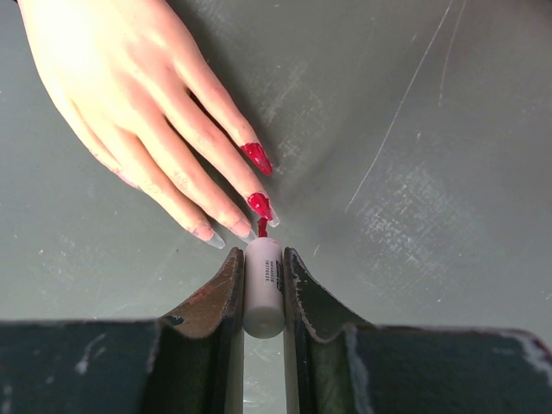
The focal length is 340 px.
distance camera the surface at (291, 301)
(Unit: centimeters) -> ~9.1 centimeters.
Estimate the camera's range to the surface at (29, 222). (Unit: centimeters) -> ~23.4 centimeters.
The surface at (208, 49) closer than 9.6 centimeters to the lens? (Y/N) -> N.
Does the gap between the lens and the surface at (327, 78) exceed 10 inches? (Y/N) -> N.
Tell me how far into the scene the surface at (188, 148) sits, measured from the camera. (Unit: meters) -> ~0.175 meters.
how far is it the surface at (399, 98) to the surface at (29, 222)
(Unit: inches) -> ~9.9 inches.
